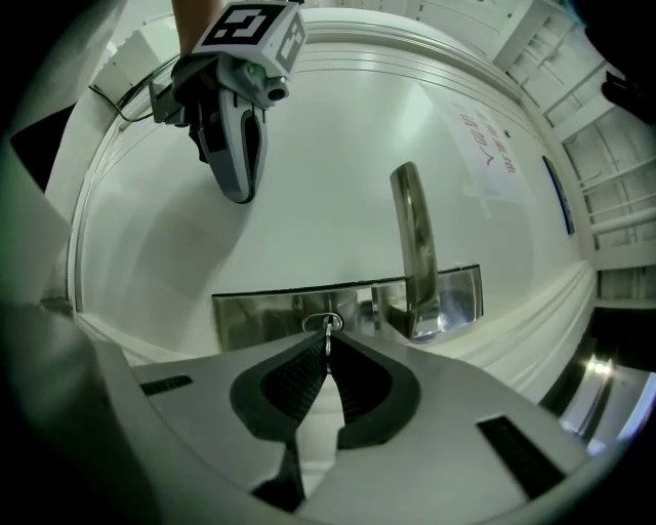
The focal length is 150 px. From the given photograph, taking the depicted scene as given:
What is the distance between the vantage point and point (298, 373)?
0.221 ft

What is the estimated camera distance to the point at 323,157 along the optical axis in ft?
0.56

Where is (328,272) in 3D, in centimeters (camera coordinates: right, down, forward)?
(-0.1, 1.5, 16.1)

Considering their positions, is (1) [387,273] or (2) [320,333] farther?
(1) [387,273]

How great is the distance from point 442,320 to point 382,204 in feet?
0.49

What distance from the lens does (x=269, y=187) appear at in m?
0.17

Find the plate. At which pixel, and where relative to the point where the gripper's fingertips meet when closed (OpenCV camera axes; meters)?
[257, 309], offset (-0.067, -0.001, 0.040)

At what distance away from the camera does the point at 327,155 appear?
0.17 m

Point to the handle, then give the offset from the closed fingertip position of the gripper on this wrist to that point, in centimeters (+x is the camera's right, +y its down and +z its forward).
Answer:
(411,240), offset (6.5, -6.6, -0.5)

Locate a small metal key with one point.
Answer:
(328, 329)

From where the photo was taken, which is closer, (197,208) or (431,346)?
(431,346)

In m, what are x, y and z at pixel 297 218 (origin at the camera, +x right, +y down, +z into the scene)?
(-0.035, -0.043, 0.166)

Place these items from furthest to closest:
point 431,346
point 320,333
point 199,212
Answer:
point 199,212 > point 431,346 > point 320,333

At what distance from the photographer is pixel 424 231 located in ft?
0.31

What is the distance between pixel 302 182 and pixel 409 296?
162 millimetres

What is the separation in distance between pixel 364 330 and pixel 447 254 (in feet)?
0.44

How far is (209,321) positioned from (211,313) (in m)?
0.01

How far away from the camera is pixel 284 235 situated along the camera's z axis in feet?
0.54

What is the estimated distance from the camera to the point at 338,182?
0.17m

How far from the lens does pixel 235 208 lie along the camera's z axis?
16.6 centimetres
